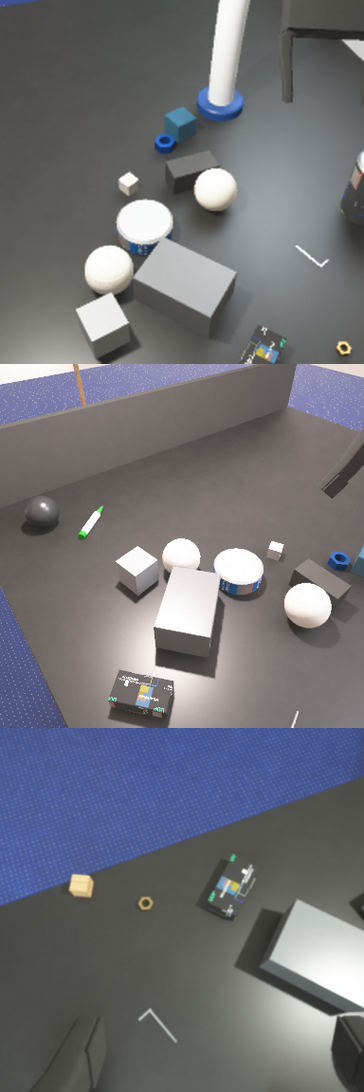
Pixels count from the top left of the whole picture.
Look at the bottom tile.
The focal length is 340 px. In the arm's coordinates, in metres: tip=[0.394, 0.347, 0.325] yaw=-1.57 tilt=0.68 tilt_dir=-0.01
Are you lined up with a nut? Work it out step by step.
Nut: at (143, 901)
Where the gripper would land if lowered vertically: (197, 1024)
Offset right in the picture ~ -0.069 m
Offset up in the picture ~ 0.149 m
Picture right, in the arm's axes = (cos(yaw), sin(yaw)) = (cos(-1.57), sin(-1.57)) = (0.001, -1.000)
Picture up, in the arm's axes = (-sin(yaw), cos(yaw)) = (1.000, 0.001)
Move = offset right * picture right + offset up * picture up = -0.069 * (0.001, -1.000) + 0.149 * (1.000, 0.001) = (0.149, 0.069) m
Goal = tip + move = (0.394, 0.347) + (0.149, 0.069) = (0.543, 0.416) m
Distance to move = sqrt(0.149**2 + 0.069**2) = 0.164 m
Lined up (within 0.02 m)? 0.164 >= 0.02, so no
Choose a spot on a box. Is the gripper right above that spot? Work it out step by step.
Box: at (328, 958)
Where the gripper would land if lowered vertically: (197, 1024)
Offset right in the picture ~ 0.139 m
Offset up in the picture ~ 0.068 m
Picture right, in the arm's axes = (cos(yaw), sin(yaw)) = (cos(-1.57), sin(-1.57)) = (0.001, -1.000)
Picture up, in the arm's axes = (-sin(yaw), cos(yaw)) = (1.000, 0.001)
Move = offset right * picture right + offset up * picture up = 0.139 * (0.001, -1.000) + 0.068 * (1.000, 0.001) = (0.068, -0.139) m
Goal = tip + move = (0.394, 0.347) + (0.068, -0.139) = (0.462, 0.208) m
Distance to move = sqrt(0.068**2 + (-0.139)**2) = 0.155 m
Lined up (within 0.02 m)? 0.155 >= 0.02, so no
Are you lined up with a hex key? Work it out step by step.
Hex key: at (159, 1022)
Where the gripper would land if lowered vertically: (197, 1024)
Offset right in the picture ~ -0.044 m
Offset up in the picture ~ 0.002 m
Picture right, in the arm's axes = (cos(yaw), sin(yaw)) = (cos(-1.57), sin(-1.57)) = (0.001, -1.000)
Picture up, in the arm's axes = (-sin(yaw), cos(yaw)) = (1.000, 0.001)
Move = offset right * picture right + offset up * picture up = -0.044 * (0.001, -1.000) + 0.002 * (1.000, 0.001) = (0.002, 0.044) m
Goal = tip + move = (0.394, 0.347) + (0.002, 0.044) = (0.396, 0.391) m
Distance to move = sqrt(0.002**2 + 0.044**2) = 0.044 m
Lined up (within 0.02 m)? 0.044 >= 0.02, so no
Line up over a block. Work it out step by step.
Block: at (81, 886)
Where the gripper would land if lowered vertically: (197, 1024)
Offset right in the picture ~ -0.144 m
Offset up in the picture ~ 0.163 m
Picture right, in the arm's axes = (cos(yaw), sin(yaw)) = (cos(-1.57), sin(-1.57)) = (0.001, -1.000)
Picture up, in the arm's axes = (-sin(yaw), cos(yaw)) = (1.000, 0.001)
Move = offset right * picture right + offset up * picture up = -0.144 * (0.001, -1.000) + 0.163 * (1.000, 0.001) = (0.163, 0.144) m
Goal = tip + move = (0.394, 0.347) + (0.163, 0.144) = (0.557, 0.491) m
Distance to move = sqrt(0.163**2 + 0.144**2) = 0.217 m
Lined up to begin with (within 0.02 m)? 0.217 >= 0.02, so no
